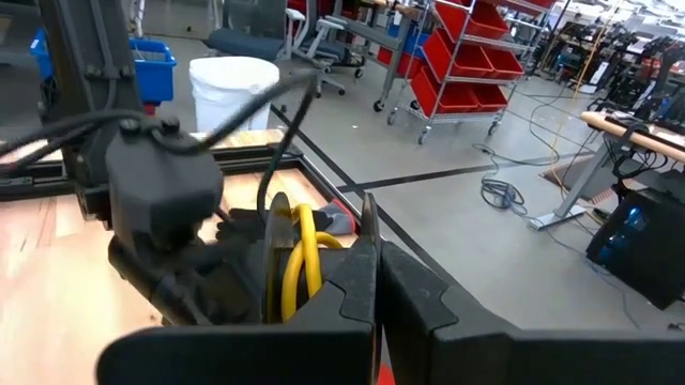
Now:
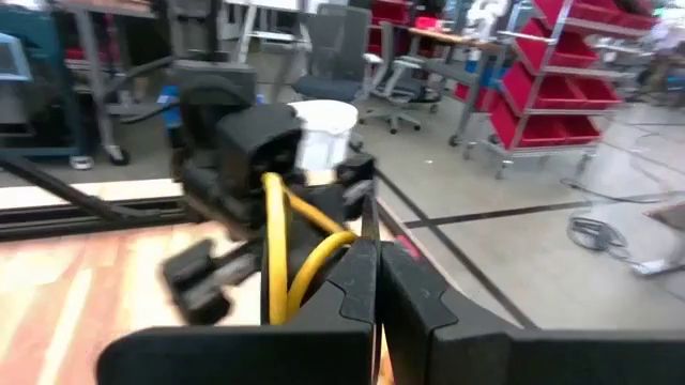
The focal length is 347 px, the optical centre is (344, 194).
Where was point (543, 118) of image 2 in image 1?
[459, 85]
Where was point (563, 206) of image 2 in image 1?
[475, 169]
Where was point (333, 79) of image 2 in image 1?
[251, 35]
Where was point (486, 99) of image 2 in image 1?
[408, 65]
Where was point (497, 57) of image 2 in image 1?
[417, 22]
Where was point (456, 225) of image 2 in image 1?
[381, 189]
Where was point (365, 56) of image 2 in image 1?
[288, 11]
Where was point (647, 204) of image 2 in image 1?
[541, 166]
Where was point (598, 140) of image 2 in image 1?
[504, 109]
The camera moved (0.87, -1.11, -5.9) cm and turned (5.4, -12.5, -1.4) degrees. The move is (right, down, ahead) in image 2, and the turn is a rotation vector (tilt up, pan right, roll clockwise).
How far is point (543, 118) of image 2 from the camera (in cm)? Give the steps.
Match in image 1: (459, 85)
Lens distortion: small
Corrected for the turn = (459, 85) rotated by (-5.4, 12.5, 1.4) degrees = (549, 115)
Shift in x = 549 - 543 = 6 px, too small to triangulate
Depth by eye ≈ 293.0 cm
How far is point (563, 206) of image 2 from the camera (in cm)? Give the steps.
Match in image 1: (475, 169)
Lens distortion: small
Corrected for the turn = (475, 169) rotated by (-5.4, 12.5, 1.4) degrees = (571, 205)
Shift in x = 571 - 563 = 8 px, too small to triangulate
Depth by eye ≈ 261.6 cm
